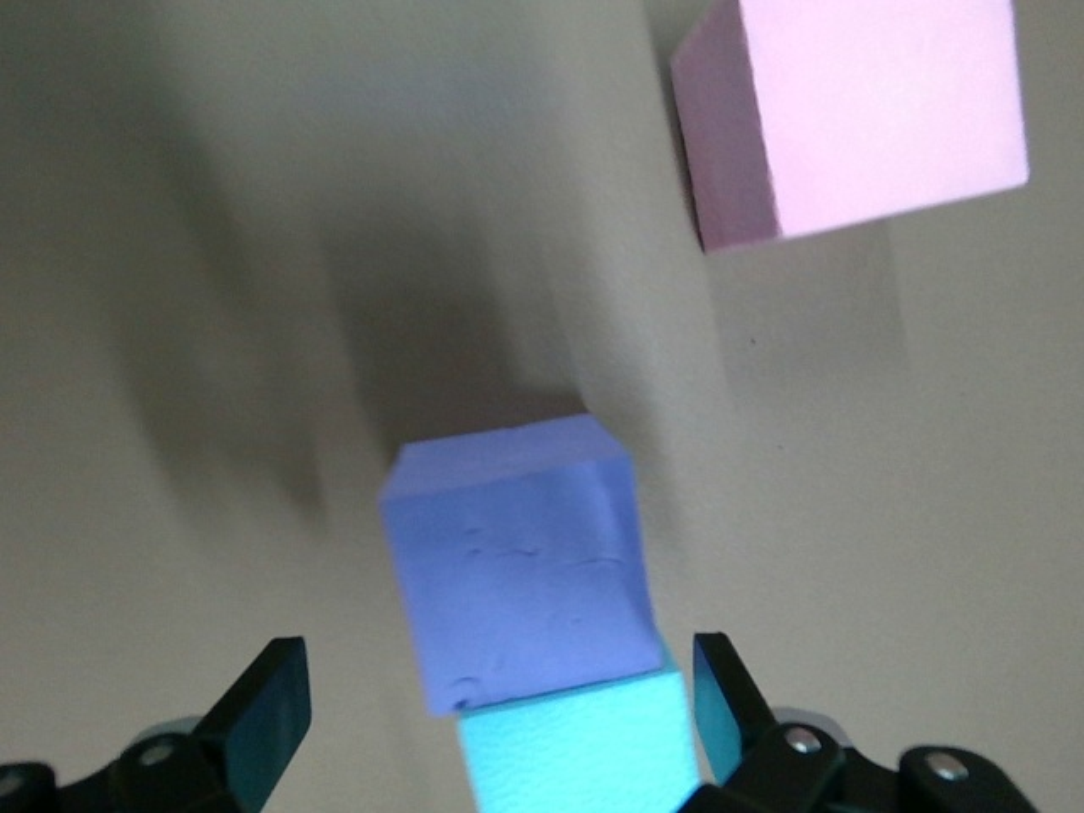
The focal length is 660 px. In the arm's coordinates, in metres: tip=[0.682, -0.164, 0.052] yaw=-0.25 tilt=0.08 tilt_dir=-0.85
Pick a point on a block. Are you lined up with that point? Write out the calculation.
Block: at (834, 114)
Where the gripper would land: (503, 647)
Gap right in the image ≈ 0.077 m
Gap up in the image ≈ 0.126 m
Image right, in the arm's axes = (cos(yaw), sin(yaw)) = (cos(-0.25), sin(-0.25)) = (0.969, -0.247)
Image up, in the arm's axes = (-sin(yaw), cos(yaw)) = (0.247, 0.969)
Move = gap right · image right + gap up · image up = 0.077 · (0.969, -0.247) + 0.126 · (0.247, 0.969) = (0.106, 0.103) m
Goal = tip + move = (0.682, -0.164) + (0.106, 0.103) = (0.788, -0.061) m
Length of the move = √(0.106² + 0.103²) = 0.148 m
Lined up (within 0.02 m)? 0.148 ≥ 0.02, so no
